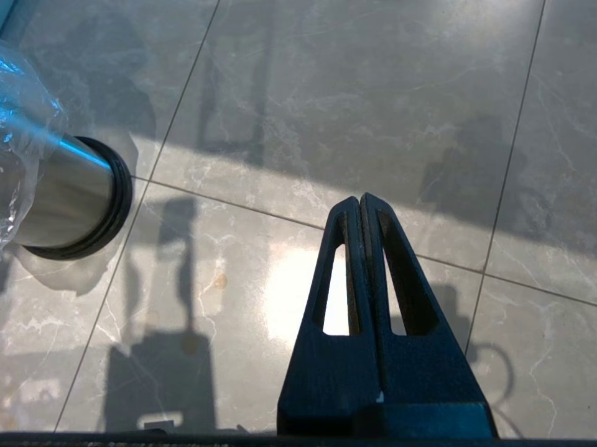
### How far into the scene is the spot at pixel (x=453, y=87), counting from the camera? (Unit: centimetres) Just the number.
66.4

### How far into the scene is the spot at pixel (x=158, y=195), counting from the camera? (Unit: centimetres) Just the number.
71.4

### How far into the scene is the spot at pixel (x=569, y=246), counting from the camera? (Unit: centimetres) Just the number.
58.3

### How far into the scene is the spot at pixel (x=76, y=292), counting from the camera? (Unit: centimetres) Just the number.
70.4

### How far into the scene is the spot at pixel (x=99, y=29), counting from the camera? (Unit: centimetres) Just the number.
78.9

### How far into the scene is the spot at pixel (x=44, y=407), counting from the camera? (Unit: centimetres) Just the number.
67.4

